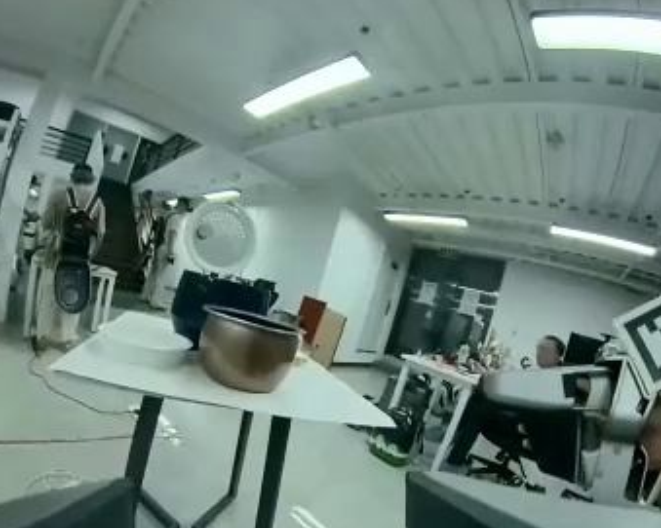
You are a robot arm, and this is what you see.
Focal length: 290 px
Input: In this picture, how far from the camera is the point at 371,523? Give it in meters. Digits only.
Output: 1.085
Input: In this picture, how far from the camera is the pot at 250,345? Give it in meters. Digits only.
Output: 0.509
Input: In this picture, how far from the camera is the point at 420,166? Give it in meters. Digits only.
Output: 3.613
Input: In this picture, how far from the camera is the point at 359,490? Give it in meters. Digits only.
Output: 1.353
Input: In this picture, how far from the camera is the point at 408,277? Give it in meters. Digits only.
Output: 6.048
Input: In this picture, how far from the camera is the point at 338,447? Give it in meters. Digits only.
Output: 1.828
